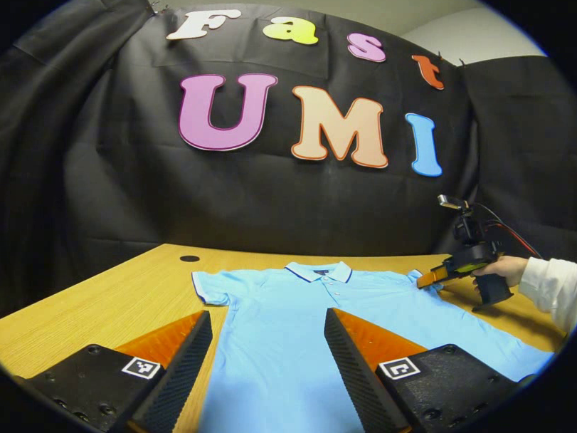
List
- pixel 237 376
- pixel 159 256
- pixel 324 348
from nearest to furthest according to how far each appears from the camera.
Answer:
pixel 237 376
pixel 324 348
pixel 159 256

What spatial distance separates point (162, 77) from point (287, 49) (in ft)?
1.521

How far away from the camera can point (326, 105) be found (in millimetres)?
653

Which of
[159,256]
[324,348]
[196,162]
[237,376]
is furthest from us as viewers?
[196,162]

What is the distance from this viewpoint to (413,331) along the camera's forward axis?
0.249m

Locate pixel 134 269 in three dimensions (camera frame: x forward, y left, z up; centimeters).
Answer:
(39.2, 32.5, -12.9)

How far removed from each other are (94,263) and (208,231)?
48.0 centimetres

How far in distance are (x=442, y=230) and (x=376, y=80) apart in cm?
69.1

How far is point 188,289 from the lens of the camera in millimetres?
355

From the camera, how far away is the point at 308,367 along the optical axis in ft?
0.624

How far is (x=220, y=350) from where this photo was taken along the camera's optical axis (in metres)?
0.208

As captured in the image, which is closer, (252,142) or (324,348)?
(324,348)

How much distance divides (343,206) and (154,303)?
588mm

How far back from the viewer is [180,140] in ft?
1.992

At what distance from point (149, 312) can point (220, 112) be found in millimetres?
639

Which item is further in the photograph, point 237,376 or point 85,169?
point 85,169

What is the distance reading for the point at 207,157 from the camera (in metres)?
0.626

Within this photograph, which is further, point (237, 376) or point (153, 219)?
point (153, 219)

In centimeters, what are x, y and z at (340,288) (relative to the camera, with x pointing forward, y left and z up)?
(43.5, -10.8, -16.4)

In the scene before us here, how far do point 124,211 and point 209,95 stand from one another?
502 millimetres

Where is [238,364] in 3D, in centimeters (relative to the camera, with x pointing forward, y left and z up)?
(18.7, 4.9, -17.6)

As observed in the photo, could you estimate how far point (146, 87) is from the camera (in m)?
0.559

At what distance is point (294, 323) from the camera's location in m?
0.288
